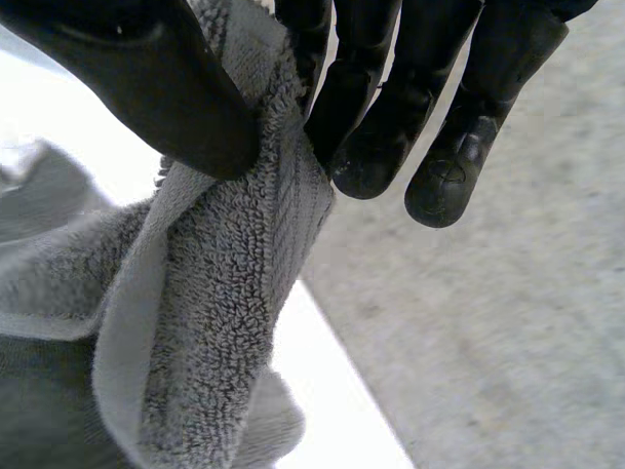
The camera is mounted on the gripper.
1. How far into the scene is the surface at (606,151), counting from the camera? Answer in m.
0.500
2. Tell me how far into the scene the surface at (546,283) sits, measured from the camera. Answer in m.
0.521
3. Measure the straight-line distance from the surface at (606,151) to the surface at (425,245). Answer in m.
0.252
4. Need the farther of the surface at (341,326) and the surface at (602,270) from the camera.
surface at (341,326)
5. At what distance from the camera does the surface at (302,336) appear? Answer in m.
0.567
